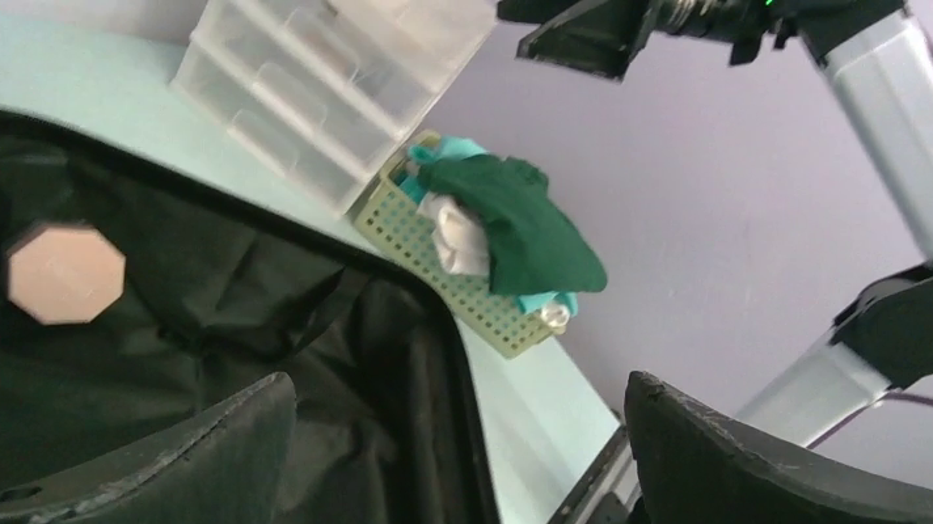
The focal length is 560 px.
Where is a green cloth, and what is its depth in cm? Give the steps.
Location: (545, 261)
Endpoints: (468, 157), (557, 292)
Size in pixels = √((557 − 468)² + (292 − 157)²) = 162 px
Real size ≈ 18.1 cm
Depth = focal length × real size / size in pixels = 560 × 18.1 / 162 = 62.6 cm
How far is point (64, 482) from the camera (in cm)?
7.9
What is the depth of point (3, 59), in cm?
49.4
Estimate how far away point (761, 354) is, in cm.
77.8
